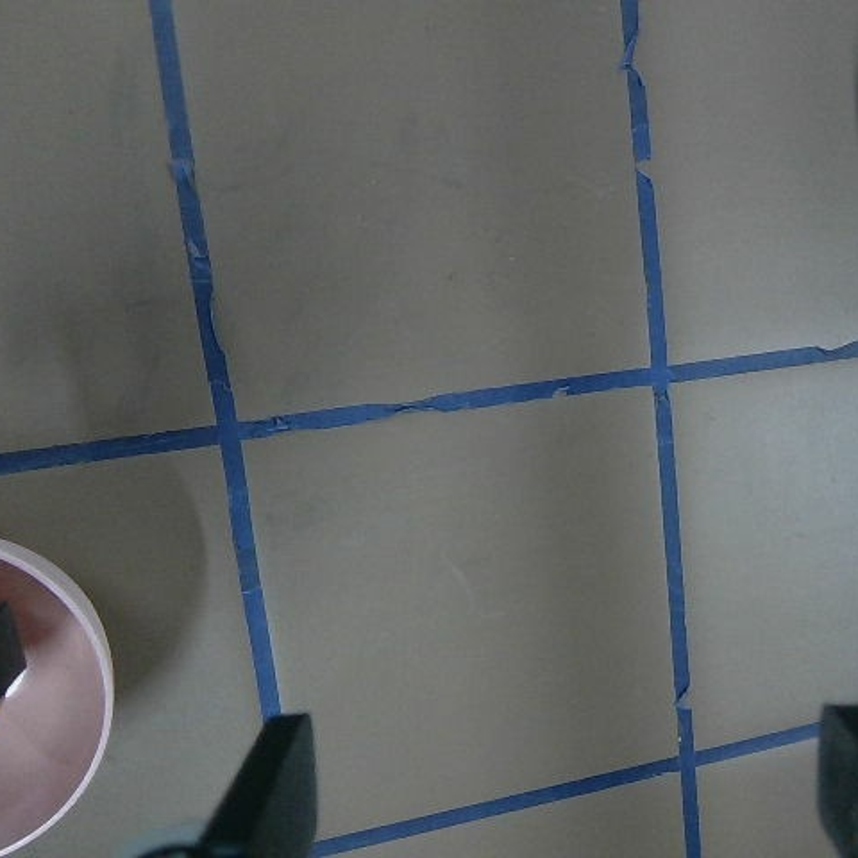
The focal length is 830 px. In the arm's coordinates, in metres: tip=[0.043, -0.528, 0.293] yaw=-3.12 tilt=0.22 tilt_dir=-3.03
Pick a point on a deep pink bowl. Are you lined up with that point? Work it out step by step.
Deep pink bowl: at (33, 760)
Going straight down, the gripper lands at: (405, 500)
Offset right in the image: about -0.182 m
Offset up in the image: about -0.113 m
Image right, in the arm's axes = (cos(yaw), sin(yaw)) = (cos(-3.12), sin(-3.12)) = (-1.000, -0.022)
Image up, in the arm's axes = (-sin(yaw), cos(yaw)) = (0.022, -1.000)
Move = offset right * image right + offset up * image up = -0.182 * (-1.000, -0.022) + (-0.113) * (0.022, -1.000) = (0.180, 0.117) m
Goal = tip + move = (0.043, -0.528) + (0.180, 0.117) = (0.223, -0.411) m
Distance to move = sqrt(0.180^2 + 0.117^2) = 0.215 m
Lined up (within 0.02 m)? 0.215 >= 0.02, so no
